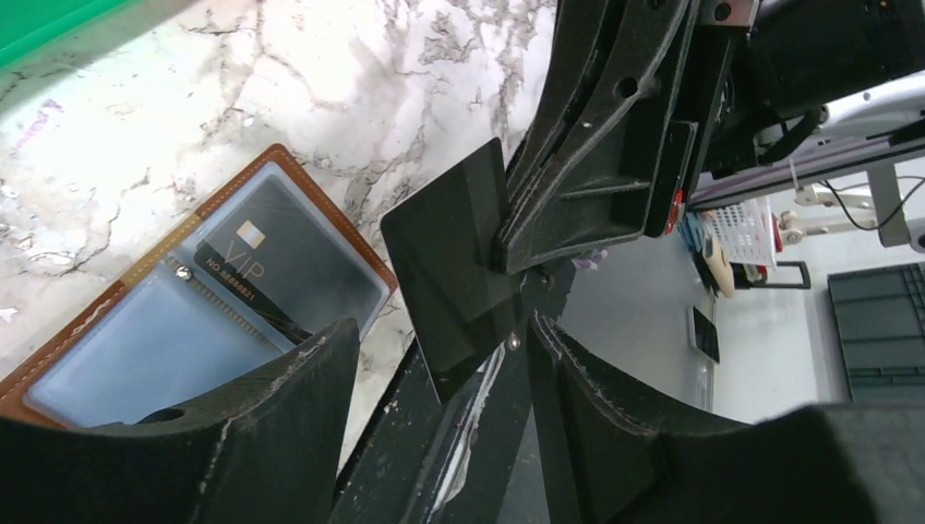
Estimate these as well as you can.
Q1. If this image were displayed mirrored, would the grey credit card located at (x=271, y=253) show up on the right or left half?
A. right
B. left
A1. A

Q2. Swinging the camera right or left would put the grey credit card located at (x=271, y=253) farther from the centre of view. Which is it?
A. left
B. right
A2. B

Q3. Which of the image's two halves, left or right, should you print if you want the part of the brown card holder located at (x=79, y=328) in the print?
A. left
B. right
A3. A

